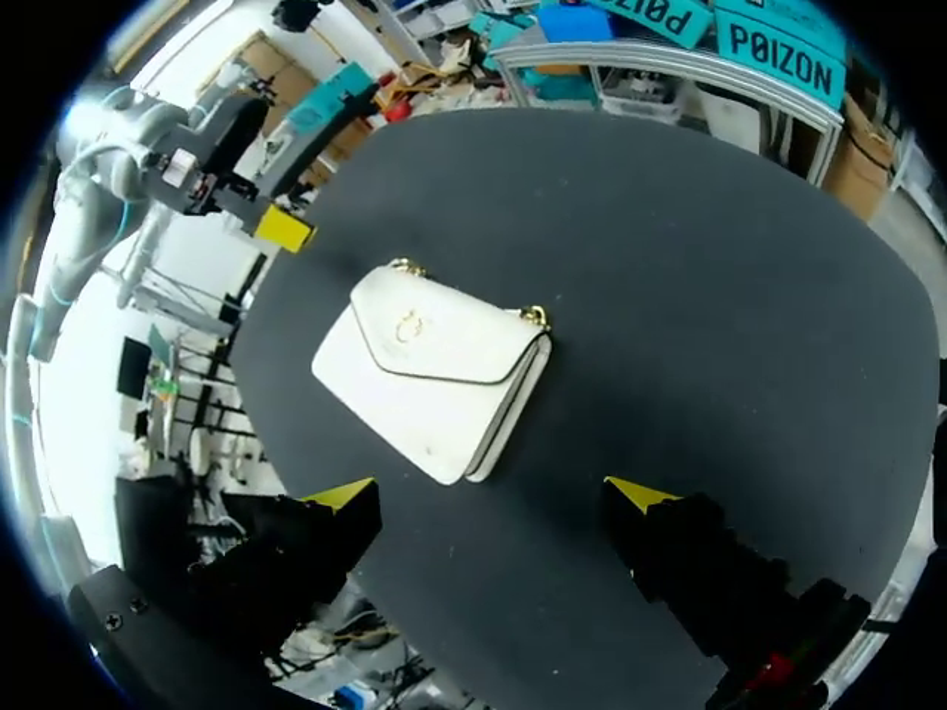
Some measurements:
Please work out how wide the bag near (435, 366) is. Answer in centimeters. About 13.1cm
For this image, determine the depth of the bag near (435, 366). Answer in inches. About 9.1in
